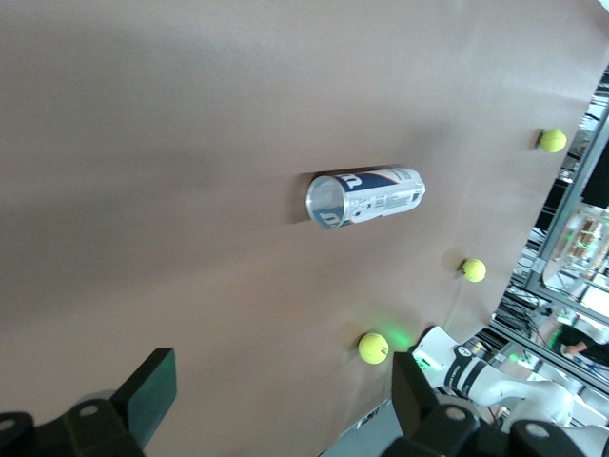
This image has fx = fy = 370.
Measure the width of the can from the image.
Roughly 2.7 inches
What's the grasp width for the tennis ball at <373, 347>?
Roughly 2.6 inches
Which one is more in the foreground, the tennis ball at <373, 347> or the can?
The can
